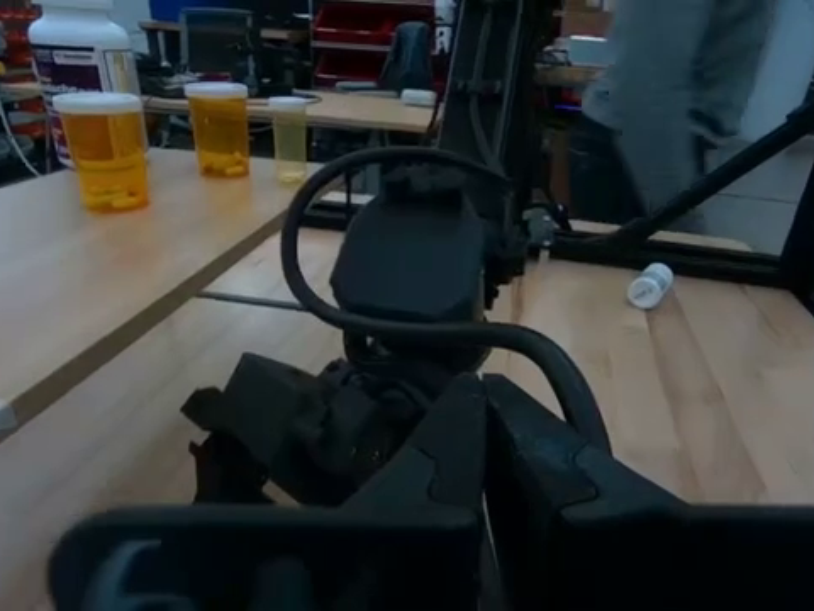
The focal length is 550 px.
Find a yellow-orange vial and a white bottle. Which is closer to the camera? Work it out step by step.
Yellow-orange vial: pixel (99, 116), depth ≈ 31.5 cm
White bottle: pixel (83, 53), depth ≈ 38.3 cm
Compare the depths: 31.5 < 38.3
Closer: yellow-orange vial
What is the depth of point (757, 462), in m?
0.397
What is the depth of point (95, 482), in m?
0.337
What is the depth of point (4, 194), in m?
0.359
